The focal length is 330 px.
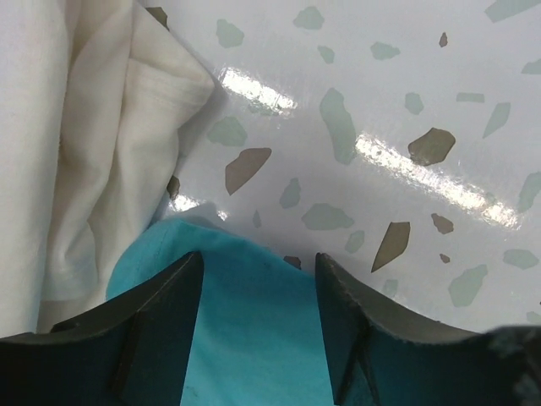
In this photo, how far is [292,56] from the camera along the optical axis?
138mm

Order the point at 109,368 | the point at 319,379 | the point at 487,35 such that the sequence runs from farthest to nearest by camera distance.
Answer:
the point at 319,379, the point at 487,35, the point at 109,368

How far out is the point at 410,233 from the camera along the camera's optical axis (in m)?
0.144

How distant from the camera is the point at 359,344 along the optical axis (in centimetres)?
7.6

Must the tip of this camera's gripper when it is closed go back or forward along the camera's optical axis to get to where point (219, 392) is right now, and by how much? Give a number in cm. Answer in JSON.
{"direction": "forward", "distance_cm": 2.1}

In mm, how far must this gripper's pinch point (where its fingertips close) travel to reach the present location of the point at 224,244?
17

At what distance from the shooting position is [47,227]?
0.124 m

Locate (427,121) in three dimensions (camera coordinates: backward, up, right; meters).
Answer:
(-0.135, 0.035, 0.062)

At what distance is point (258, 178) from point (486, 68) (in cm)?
10.2

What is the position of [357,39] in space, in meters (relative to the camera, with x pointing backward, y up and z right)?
(-0.133, 0.068, 0.033)

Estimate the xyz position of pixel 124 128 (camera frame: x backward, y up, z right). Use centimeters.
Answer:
(-13.5, 3.2, -6.2)

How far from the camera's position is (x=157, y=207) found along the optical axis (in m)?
0.158

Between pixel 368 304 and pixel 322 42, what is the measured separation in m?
0.105

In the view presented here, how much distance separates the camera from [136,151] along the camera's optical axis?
135 mm

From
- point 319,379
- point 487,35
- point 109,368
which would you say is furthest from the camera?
point 319,379

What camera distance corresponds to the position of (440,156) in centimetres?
13.6

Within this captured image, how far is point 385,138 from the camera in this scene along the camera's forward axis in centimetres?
13.8

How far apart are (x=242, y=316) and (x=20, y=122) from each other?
11.7cm

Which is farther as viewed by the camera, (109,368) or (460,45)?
(460,45)

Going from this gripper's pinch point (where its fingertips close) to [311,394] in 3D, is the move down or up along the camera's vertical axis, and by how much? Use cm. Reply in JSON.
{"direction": "down", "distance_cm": 7.1}

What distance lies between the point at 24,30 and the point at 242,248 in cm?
10.8

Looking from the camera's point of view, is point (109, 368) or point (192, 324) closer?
point (109, 368)

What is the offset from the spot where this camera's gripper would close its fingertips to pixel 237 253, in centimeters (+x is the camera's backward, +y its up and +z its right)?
(-0.3, 0.3, -1.0)

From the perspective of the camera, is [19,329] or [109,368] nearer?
[109,368]

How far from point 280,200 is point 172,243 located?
5.1 cm

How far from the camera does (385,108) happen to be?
136 mm

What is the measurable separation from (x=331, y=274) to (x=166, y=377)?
61mm
